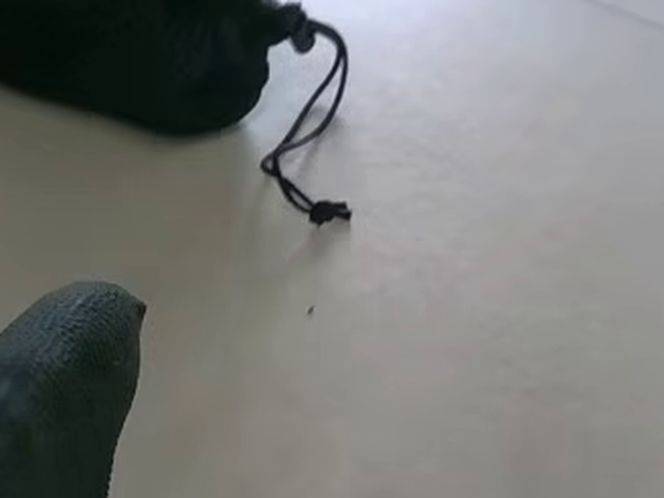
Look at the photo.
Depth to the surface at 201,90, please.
around 9.8 inches
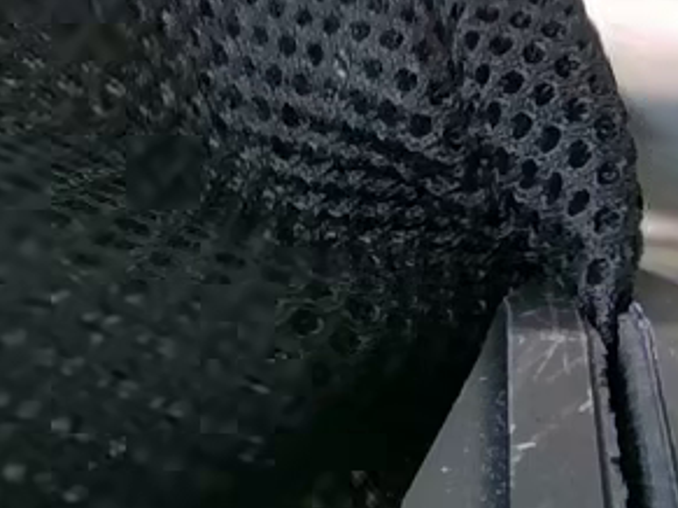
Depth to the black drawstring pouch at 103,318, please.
around 3.6 inches
